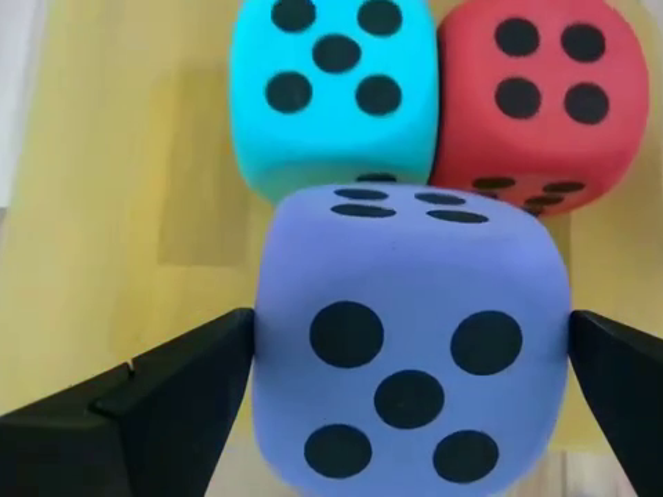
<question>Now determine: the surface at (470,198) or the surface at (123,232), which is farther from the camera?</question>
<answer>surface at (123,232)</answer>
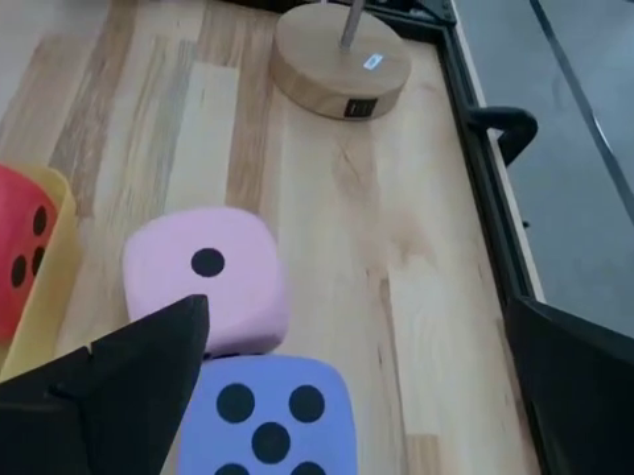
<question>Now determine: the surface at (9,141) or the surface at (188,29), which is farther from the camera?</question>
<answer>surface at (188,29)</answer>
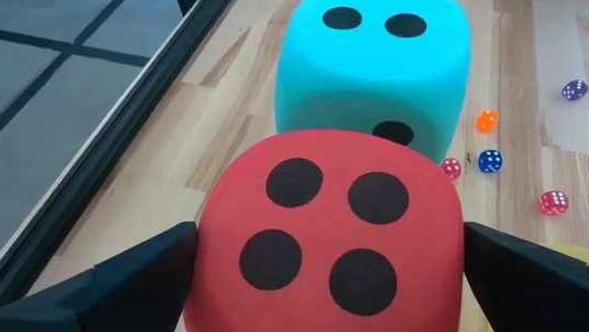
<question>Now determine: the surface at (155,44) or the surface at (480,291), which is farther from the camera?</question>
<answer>surface at (155,44)</answer>
